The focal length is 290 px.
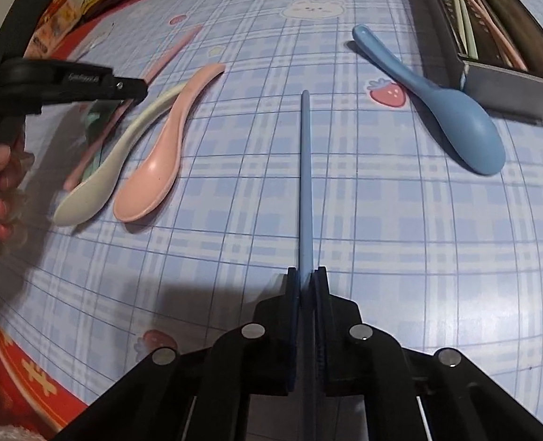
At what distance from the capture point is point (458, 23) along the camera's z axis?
0.176 m

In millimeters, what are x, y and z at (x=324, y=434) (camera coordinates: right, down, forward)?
(20, 98, 103)

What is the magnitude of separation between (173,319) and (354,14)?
28.9 cm

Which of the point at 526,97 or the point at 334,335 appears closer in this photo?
the point at 334,335

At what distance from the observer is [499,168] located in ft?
0.404

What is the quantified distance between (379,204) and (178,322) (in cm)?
12.2

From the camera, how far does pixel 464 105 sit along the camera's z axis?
0.126 metres

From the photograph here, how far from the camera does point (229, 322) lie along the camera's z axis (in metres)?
0.136

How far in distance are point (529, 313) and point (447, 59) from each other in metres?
0.179

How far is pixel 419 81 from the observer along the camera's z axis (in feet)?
0.498

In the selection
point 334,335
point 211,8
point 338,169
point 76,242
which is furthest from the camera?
point 211,8

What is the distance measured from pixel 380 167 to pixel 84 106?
327 millimetres

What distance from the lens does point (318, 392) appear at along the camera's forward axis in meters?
0.112

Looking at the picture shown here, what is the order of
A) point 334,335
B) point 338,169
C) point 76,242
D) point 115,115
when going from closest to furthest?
1. point 334,335
2. point 338,169
3. point 76,242
4. point 115,115

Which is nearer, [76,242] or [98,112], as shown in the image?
[76,242]

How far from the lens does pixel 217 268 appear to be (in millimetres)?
149

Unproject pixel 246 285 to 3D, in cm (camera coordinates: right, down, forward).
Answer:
(-1.3, 3.2, 14.1)

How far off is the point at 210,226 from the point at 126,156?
9.7 cm

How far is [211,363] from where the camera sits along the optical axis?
69 mm

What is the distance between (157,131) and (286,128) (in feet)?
0.348

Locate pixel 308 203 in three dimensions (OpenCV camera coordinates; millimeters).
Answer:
(19, -9, 149)

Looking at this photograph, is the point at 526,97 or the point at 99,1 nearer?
the point at 526,97

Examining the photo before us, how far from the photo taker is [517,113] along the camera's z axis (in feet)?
0.431
